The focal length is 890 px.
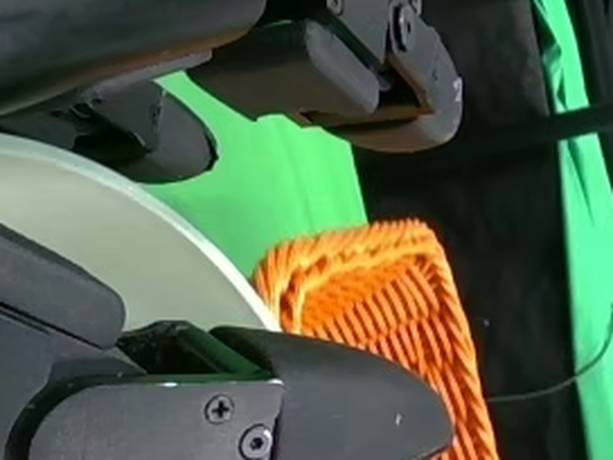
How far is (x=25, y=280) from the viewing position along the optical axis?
92 millimetres

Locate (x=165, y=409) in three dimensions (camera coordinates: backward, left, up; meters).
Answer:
(-0.097, 0.016, -0.020)

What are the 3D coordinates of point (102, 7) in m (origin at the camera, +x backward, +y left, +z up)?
(-0.074, 0.017, 0.019)

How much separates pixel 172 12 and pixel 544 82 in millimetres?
772

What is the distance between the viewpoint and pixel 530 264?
2.799 ft

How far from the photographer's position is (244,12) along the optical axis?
0.287ft

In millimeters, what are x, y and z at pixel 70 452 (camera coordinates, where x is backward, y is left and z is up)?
(-92, 25, -23)

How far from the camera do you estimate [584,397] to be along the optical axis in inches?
33.23

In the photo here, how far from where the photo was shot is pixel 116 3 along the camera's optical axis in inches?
2.97

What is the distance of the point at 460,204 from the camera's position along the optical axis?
86.8cm

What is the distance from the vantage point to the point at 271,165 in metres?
0.453

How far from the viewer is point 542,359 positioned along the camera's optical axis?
86.1 centimetres

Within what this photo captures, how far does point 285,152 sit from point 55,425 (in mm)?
386

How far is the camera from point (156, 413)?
0.317 ft
